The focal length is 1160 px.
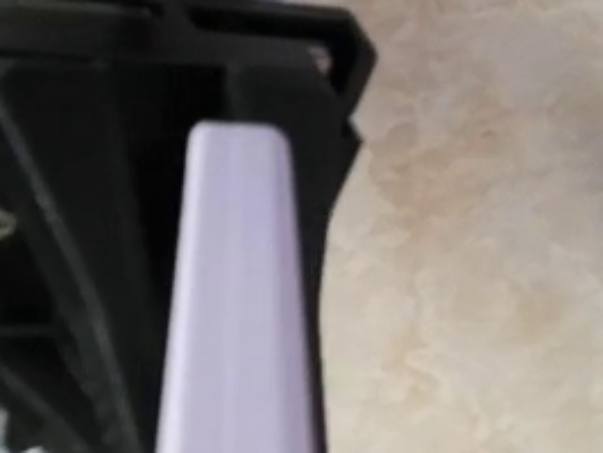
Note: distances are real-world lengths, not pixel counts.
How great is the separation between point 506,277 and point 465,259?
2.3 cm

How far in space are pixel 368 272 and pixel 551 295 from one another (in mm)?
89

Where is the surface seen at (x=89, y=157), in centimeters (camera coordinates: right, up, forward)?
(-3.3, 1.1, 17.8)

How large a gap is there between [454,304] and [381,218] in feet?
0.23

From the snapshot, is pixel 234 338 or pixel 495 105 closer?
pixel 234 338

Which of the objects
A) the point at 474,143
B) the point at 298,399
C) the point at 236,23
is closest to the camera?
the point at 298,399

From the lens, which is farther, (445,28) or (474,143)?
(445,28)

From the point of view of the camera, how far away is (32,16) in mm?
192

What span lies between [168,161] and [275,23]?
0.04 m

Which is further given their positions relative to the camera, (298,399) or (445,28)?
(445,28)

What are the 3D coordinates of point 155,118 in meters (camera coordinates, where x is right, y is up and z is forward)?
(-0.026, 0.019, 0.201)

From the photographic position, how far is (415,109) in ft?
1.77

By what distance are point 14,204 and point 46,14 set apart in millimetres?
37

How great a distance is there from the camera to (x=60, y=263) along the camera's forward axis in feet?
0.57

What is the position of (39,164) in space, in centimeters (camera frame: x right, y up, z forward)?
(-4.0, 0.9, 17.5)

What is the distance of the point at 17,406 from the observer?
0.20 metres

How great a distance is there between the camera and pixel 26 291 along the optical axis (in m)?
0.20

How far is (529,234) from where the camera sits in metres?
0.45

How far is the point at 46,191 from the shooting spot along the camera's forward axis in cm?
17.3

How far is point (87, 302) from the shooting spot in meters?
0.17

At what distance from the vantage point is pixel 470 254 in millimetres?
459

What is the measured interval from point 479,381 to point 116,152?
260mm

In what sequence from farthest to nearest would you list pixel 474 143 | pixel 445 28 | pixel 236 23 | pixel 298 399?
pixel 445 28, pixel 474 143, pixel 236 23, pixel 298 399
